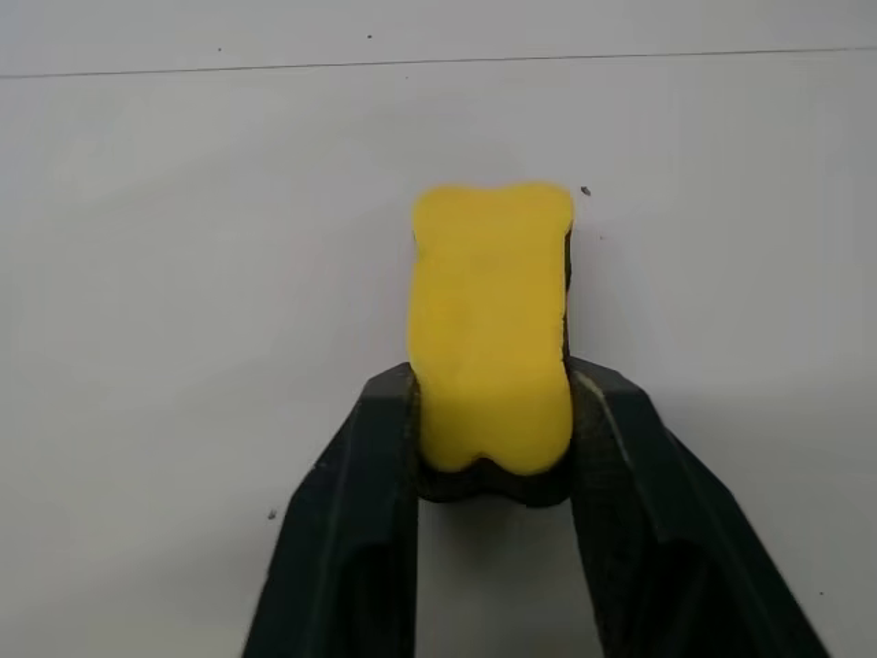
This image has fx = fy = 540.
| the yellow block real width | 26 millimeters |
